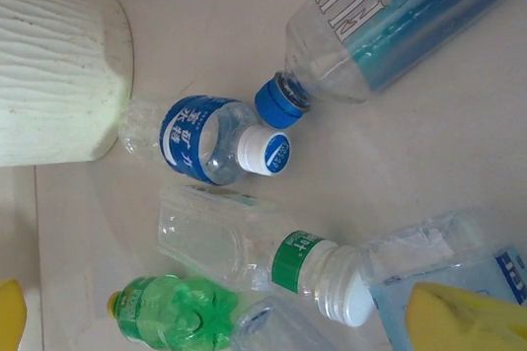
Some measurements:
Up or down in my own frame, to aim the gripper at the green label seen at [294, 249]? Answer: down
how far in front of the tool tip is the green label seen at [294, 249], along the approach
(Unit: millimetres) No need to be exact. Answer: 107 mm
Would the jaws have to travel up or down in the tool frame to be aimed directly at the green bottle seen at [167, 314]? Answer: down
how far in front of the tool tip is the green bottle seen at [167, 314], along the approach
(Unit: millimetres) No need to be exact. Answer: 145 mm
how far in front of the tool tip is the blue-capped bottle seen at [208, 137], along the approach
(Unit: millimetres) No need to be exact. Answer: 168 mm
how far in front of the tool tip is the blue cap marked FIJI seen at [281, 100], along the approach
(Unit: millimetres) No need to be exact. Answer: 153 mm
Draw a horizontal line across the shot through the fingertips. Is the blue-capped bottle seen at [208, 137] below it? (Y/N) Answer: N
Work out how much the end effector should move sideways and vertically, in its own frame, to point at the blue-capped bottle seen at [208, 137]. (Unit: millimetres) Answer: left 4 mm, then down 29 mm
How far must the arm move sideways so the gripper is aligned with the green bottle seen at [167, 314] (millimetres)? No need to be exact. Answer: left 36 mm
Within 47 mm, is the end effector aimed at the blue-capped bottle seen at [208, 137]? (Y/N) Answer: Y
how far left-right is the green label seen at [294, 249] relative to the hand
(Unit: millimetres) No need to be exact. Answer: right 46 mm
